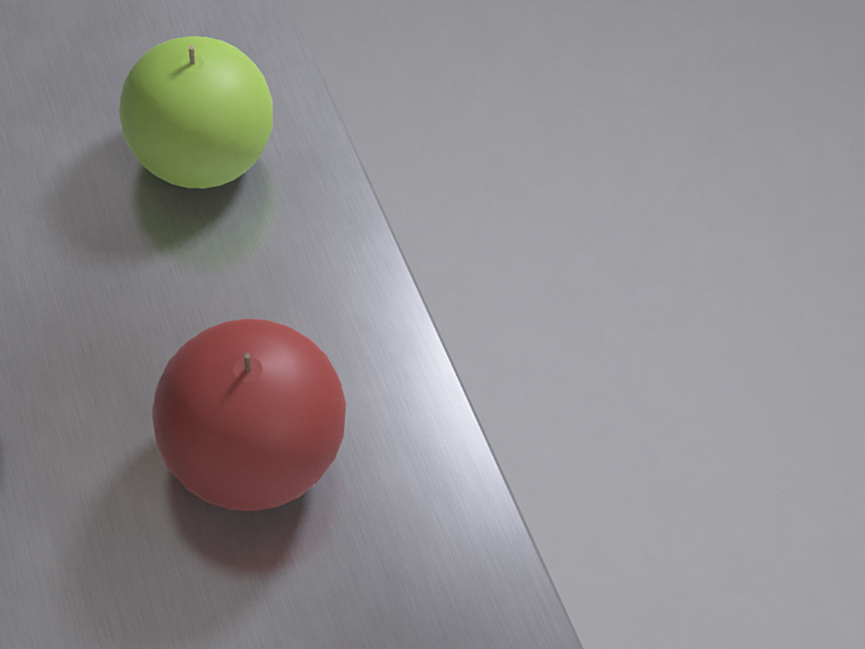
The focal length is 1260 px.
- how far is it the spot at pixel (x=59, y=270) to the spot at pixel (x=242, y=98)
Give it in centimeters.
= 11.9
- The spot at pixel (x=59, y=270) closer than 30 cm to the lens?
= no
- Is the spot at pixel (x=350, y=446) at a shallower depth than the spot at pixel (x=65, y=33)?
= yes
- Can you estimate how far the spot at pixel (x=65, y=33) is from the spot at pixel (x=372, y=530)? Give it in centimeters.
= 32.6
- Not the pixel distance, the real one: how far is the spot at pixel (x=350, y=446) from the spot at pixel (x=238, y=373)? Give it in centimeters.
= 8.7
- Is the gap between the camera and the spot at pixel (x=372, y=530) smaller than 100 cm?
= yes
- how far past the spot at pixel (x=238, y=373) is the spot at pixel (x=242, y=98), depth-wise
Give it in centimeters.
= 9.5
